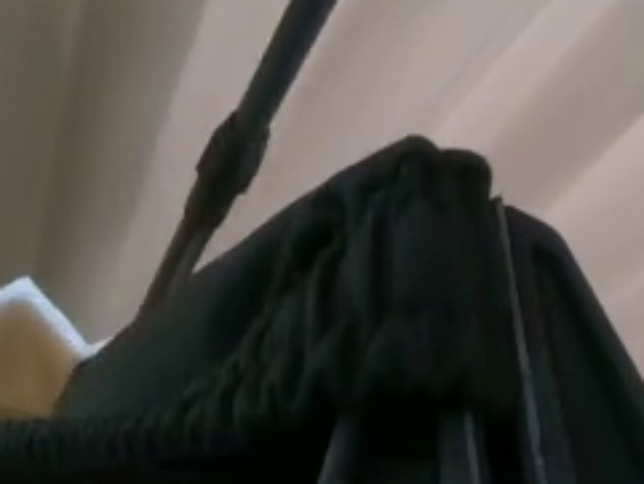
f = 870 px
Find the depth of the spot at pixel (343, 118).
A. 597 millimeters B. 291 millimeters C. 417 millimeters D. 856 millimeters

D

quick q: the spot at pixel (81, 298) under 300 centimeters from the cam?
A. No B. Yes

B

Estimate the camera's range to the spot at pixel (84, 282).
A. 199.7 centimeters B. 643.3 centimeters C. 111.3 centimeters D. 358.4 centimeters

C

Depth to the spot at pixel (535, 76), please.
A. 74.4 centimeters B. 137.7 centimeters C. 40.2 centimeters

A

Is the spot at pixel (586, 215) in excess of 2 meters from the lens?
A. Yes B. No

B

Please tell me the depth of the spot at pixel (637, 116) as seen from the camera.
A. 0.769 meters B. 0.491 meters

A

